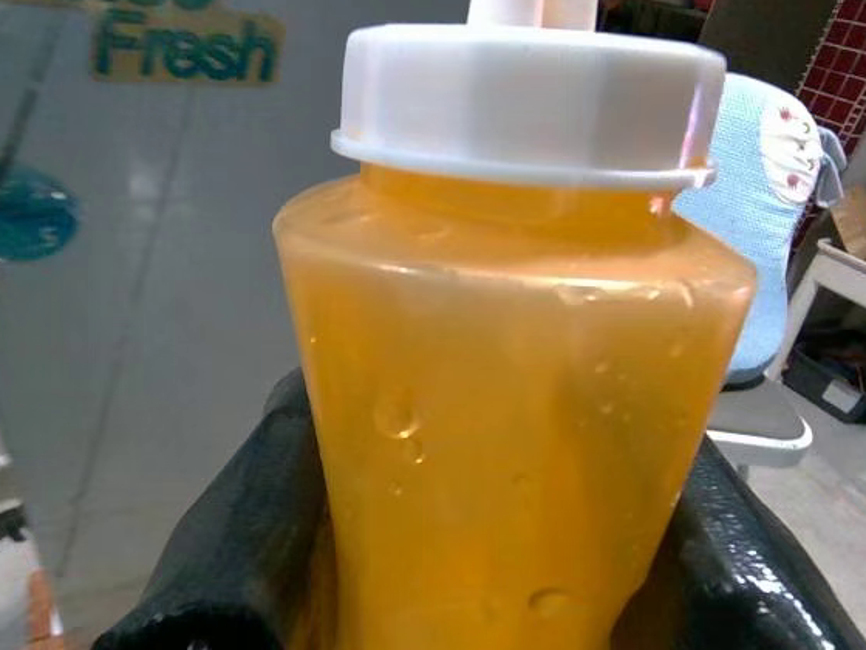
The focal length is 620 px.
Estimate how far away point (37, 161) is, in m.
0.395
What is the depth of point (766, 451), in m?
0.824
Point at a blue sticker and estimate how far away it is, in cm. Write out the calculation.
Position in the image: (19, 218)
Edge pixels: (9, 169), (9, 260)
Size in pixels = 260 - 169 = 91 px
Real size ~ 6.2 cm
Distance from the camera = focal length * real size / size in pixels = 620 * 6.2 / 91 = 42.2 cm
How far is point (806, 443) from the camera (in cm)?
83.2
